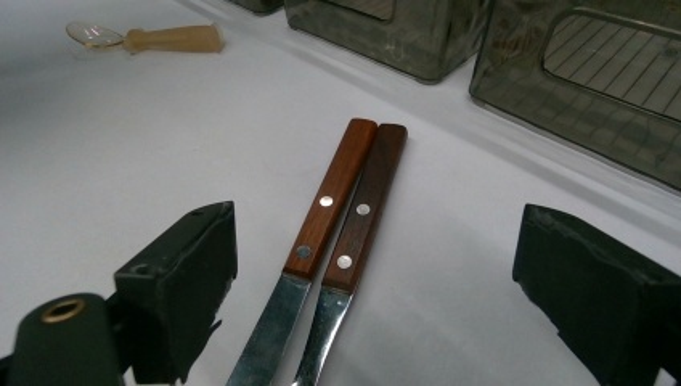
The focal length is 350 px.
Q: Is it the case that the spot at pixel [233, 118] is closer to the camera than the knife @ [326, 214]?
(A) Yes (B) No
A: (B)
Q: How far off is the spot at pixel [484, 304] from whoever took this picture?
(A) 39.8 cm (B) 13.2 cm (C) 27.5 cm (D) 19.1 cm
A: (B)
Q: In this picture, how far from the camera is the spot at pixel [601, 362]?
(A) 11.5 cm (B) 6.7 cm
A: (B)
Q: What's the camera depth reading for the spot at pixel [154, 121]?
(A) 22.2 cm (B) 11.1 cm
A: (A)
Q: What's the distance from my viewpoint to the spot at pixel [40, 124]?
(A) 23.0 cm (B) 84.5 cm (C) 12.0 cm (D) 44.0 cm
A: (A)
